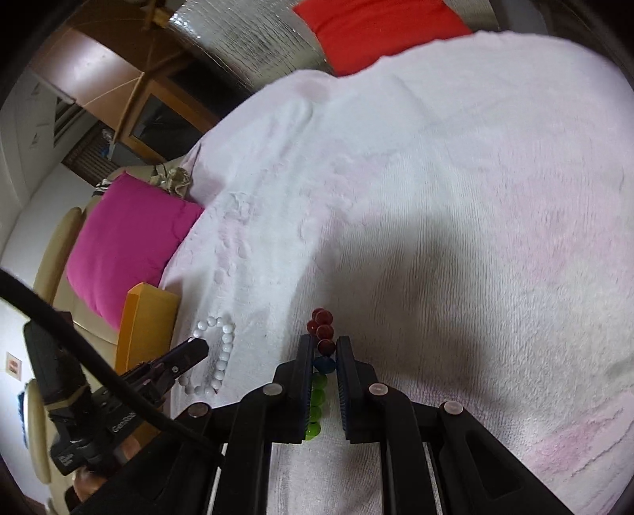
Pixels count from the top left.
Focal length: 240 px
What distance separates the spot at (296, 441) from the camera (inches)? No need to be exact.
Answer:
3
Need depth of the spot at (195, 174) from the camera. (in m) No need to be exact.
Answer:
0.54
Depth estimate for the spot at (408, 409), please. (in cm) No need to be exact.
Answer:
7
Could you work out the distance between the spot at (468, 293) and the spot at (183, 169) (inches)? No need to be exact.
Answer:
26
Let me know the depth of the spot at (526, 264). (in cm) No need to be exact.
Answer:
9
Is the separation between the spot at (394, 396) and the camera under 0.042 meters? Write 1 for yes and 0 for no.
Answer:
0
